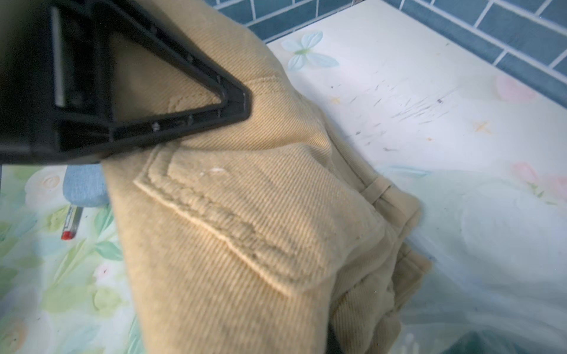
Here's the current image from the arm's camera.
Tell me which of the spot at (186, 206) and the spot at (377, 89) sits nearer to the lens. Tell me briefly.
Closer: the spot at (186, 206)

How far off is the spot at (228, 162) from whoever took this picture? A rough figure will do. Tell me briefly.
Approximately 9 cm.

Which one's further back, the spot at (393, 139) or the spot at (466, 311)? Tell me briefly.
The spot at (393, 139) is farther.

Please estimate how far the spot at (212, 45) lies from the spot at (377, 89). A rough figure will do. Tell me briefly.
It comes to 28 cm.

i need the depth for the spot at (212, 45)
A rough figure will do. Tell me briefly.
I'd estimate 11 cm.

